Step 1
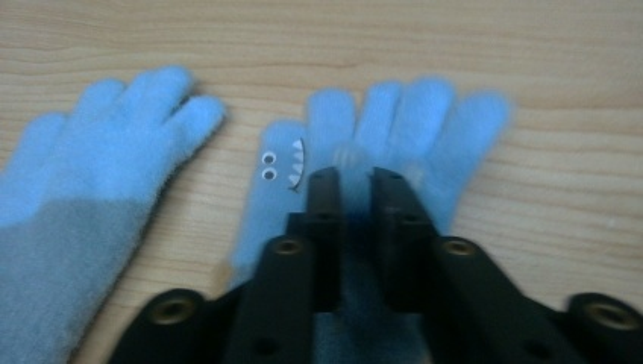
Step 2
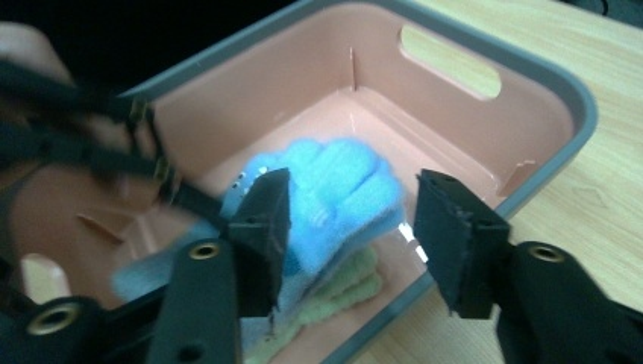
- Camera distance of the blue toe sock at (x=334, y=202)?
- 15.5 cm
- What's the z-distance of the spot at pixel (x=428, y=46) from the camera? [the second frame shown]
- 32.5 cm
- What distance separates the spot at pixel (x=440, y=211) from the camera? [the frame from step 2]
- 8.6 cm
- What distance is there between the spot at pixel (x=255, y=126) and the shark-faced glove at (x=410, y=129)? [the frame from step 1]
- 6.7 cm
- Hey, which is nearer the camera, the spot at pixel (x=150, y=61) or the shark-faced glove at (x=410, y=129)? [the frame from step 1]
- the shark-faced glove at (x=410, y=129)
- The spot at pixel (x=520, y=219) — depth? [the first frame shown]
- 11.5 cm
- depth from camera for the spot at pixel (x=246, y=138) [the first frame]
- 14.0 cm
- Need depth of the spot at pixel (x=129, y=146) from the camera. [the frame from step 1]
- 10.8 cm
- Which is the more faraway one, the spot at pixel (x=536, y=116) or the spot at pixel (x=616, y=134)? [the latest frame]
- the spot at pixel (x=616, y=134)
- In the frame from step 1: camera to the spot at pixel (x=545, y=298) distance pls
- 10.3 cm
